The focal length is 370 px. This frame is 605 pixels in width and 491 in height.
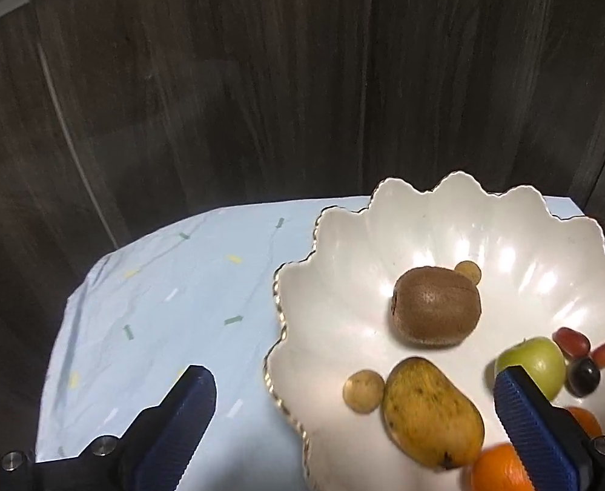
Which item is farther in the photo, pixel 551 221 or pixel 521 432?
pixel 551 221

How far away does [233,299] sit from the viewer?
11.63 inches

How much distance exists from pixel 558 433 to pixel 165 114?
0.428 m

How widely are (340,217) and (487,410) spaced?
168mm

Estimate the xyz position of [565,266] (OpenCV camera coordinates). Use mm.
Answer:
(214, 15, 250)

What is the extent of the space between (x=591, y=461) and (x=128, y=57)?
430 millimetres

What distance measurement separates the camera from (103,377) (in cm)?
24.4

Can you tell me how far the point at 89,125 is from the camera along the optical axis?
1.068 feet

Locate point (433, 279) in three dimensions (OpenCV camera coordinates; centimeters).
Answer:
(8.3, 2.1, 22.4)

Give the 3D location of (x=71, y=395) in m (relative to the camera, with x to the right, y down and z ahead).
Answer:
(-0.184, 0.110, 0.231)

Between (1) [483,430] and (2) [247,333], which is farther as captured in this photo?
(2) [247,333]

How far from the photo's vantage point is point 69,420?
0.708 ft

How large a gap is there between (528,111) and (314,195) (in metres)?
0.370

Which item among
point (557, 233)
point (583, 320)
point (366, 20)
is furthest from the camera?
point (366, 20)

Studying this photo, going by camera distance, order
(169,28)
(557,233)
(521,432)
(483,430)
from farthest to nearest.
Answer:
1. (169,28)
2. (557,233)
3. (483,430)
4. (521,432)

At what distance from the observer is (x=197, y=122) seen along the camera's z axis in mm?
415

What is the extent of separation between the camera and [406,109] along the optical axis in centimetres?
52.9

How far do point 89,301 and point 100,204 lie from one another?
132 millimetres

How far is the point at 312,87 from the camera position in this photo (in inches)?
19.69

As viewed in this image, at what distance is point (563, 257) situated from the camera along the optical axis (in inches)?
9.89

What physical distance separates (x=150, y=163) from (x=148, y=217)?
71mm

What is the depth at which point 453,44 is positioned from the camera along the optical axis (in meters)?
0.406

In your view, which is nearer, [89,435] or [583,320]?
[89,435]
